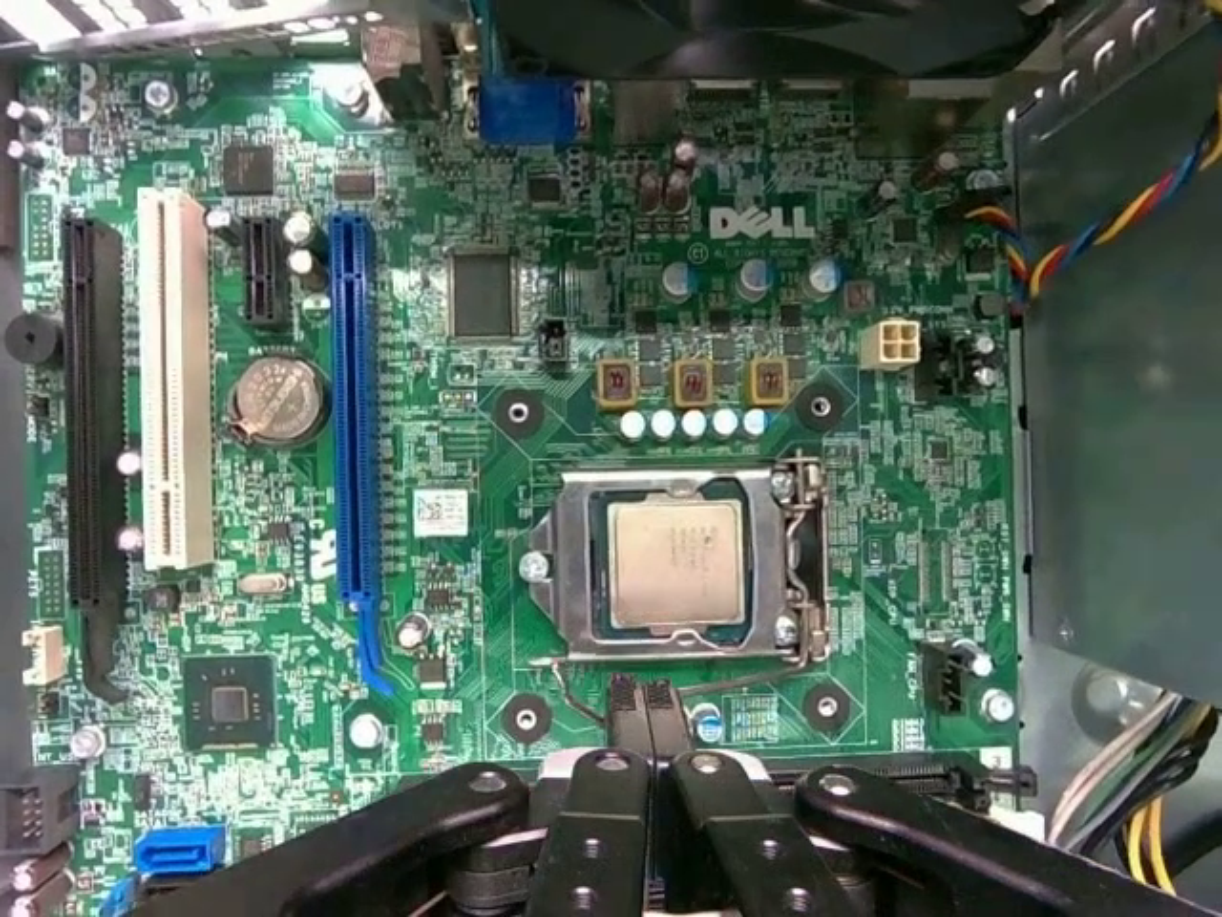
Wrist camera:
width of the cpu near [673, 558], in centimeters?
~3.2 centimeters
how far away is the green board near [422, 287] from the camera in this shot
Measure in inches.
~7.3 inches
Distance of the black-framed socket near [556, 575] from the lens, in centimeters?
~18.5 centimeters
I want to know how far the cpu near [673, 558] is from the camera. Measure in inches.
~7.2 inches
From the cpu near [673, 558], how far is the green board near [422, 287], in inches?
~3.6 inches
